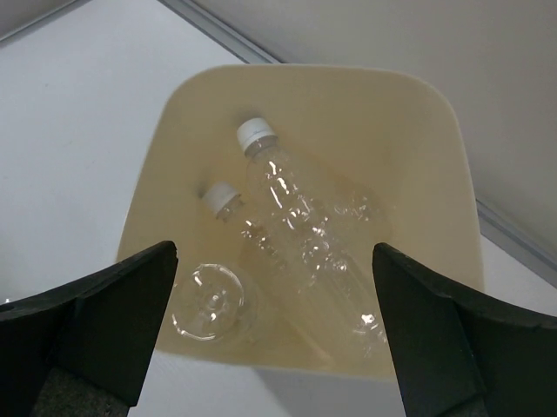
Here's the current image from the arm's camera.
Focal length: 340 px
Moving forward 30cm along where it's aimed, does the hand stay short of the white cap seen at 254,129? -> no
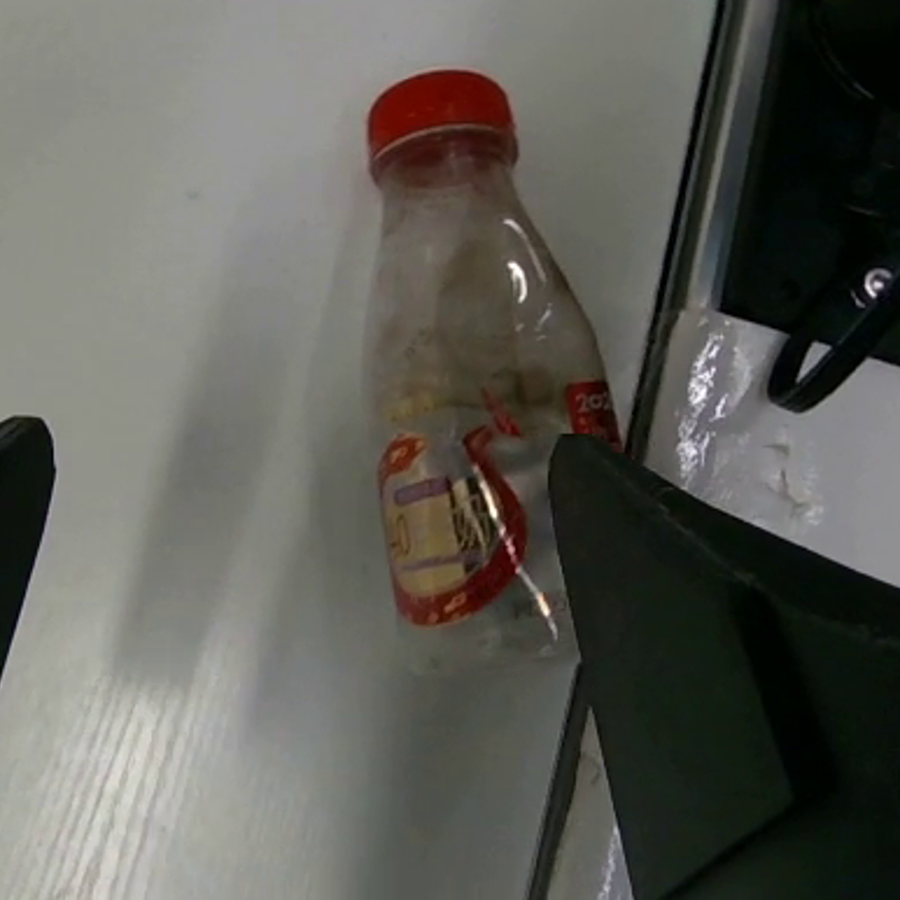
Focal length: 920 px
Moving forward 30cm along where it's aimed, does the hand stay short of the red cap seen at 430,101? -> no
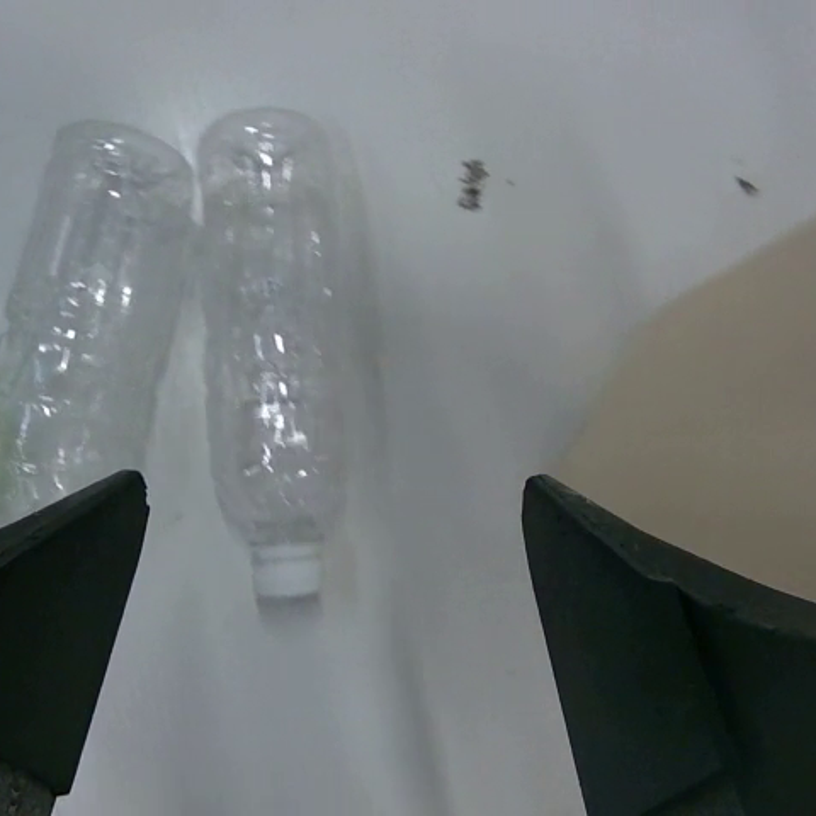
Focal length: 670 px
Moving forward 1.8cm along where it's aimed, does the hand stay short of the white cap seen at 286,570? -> yes
